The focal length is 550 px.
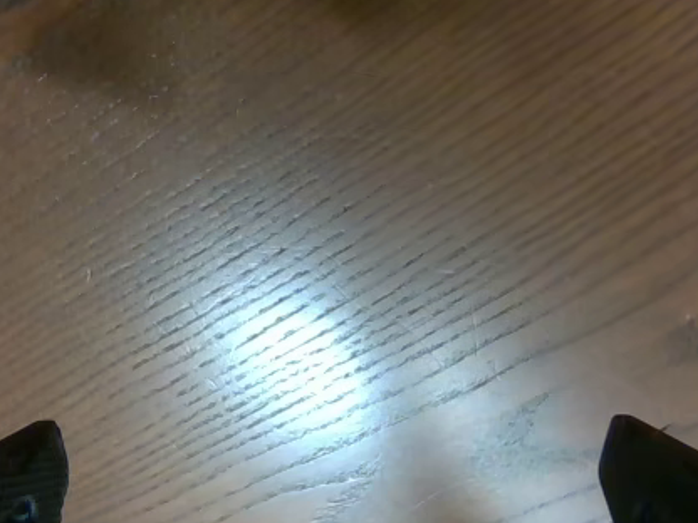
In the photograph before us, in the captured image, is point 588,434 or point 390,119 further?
point 588,434

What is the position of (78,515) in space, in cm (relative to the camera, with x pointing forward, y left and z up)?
(20.4, 10.5, -9.8)

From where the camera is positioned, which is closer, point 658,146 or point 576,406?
point 658,146

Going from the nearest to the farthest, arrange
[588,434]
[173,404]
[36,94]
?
[36,94], [173,404], [588,434]

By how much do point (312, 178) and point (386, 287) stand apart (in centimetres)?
4.4

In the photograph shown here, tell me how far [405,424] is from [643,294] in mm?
95

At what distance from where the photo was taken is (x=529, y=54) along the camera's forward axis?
155 mm

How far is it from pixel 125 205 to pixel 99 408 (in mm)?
76

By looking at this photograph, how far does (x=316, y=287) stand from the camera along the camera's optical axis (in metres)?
0.18

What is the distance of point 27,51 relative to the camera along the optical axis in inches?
5.57

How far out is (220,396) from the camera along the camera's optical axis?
18.9 centimetres

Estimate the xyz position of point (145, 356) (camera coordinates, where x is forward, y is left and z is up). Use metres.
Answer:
(0.180, 0.069, -0.032)

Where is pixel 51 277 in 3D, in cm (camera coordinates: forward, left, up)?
(16.6, 9.3, -0.5)

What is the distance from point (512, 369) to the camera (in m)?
0.20

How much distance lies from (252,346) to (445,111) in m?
0.10

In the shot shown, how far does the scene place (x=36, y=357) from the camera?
176 mm

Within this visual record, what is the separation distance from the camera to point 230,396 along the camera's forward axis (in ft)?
0.62

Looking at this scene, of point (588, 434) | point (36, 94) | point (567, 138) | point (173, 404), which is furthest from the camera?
point (588, 434)

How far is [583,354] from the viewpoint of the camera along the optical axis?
0.648ft

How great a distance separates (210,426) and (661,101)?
0.18m

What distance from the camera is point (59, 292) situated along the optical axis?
168mm

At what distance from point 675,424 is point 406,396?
109mm

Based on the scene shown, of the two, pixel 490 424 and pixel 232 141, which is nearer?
pixel 232 141
